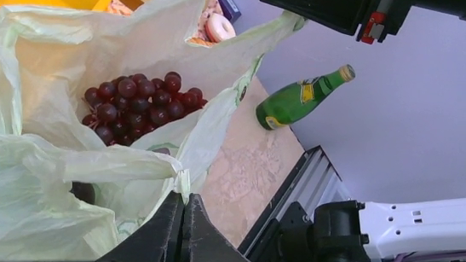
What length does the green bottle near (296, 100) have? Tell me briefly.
Roughly 7.4 inches at its longest.

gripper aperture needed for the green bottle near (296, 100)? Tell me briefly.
Close to 2.2 inches.

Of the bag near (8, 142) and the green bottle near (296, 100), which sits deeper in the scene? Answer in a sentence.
The farther one is the green bottle.

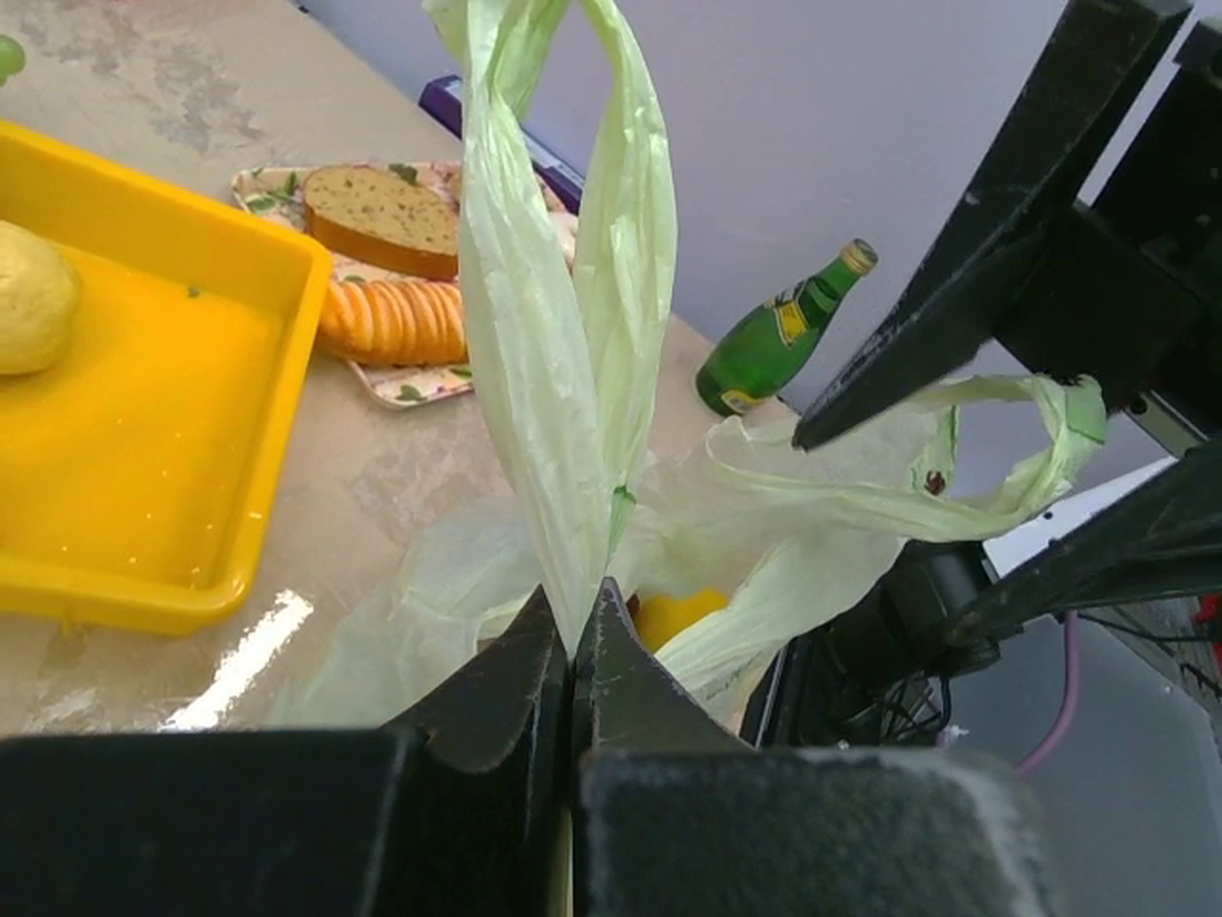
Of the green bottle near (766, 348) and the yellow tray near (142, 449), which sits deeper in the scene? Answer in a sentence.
The farther one is the green bottle.

